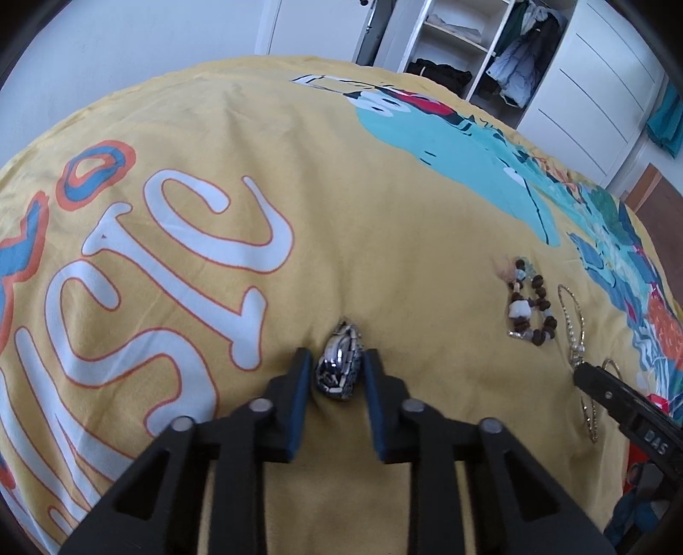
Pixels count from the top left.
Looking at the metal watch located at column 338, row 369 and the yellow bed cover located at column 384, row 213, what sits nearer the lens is the metal watch.
